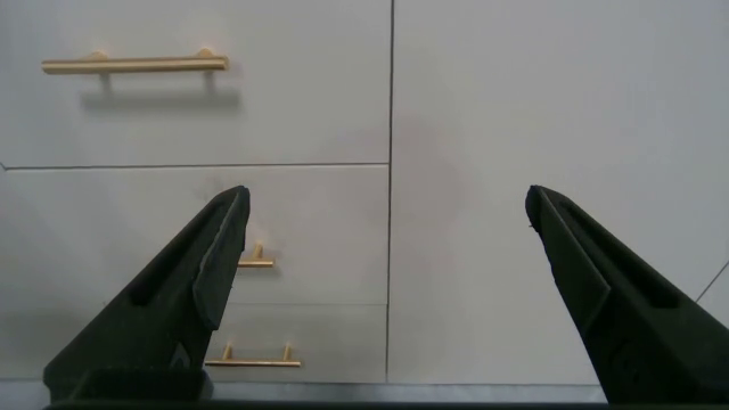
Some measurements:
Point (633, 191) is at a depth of 409 millimetres.
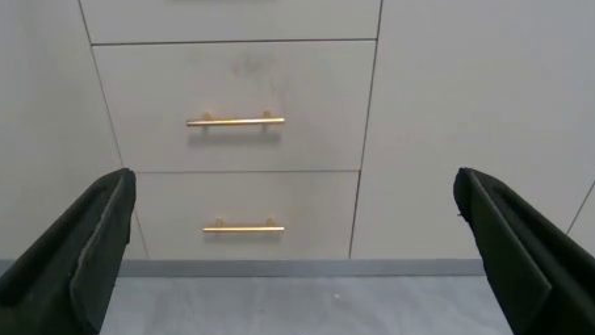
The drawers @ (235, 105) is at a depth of 676 millimetres.
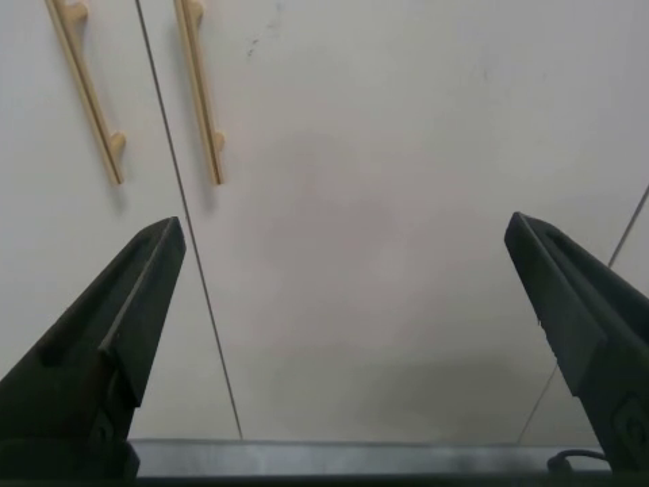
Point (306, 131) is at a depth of 333 millimetres.
